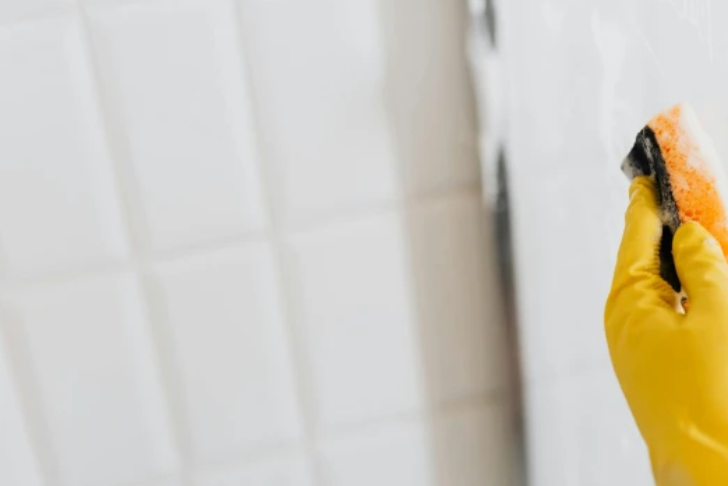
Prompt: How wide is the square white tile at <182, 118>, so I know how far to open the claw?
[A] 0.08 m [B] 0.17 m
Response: [A]

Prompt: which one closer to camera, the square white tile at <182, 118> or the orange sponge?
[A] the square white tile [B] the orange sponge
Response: [B]

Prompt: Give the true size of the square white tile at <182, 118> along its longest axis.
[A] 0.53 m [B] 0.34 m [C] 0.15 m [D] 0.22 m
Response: [C]

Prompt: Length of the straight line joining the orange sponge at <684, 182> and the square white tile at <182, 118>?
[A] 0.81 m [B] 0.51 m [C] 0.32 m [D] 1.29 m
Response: [C]

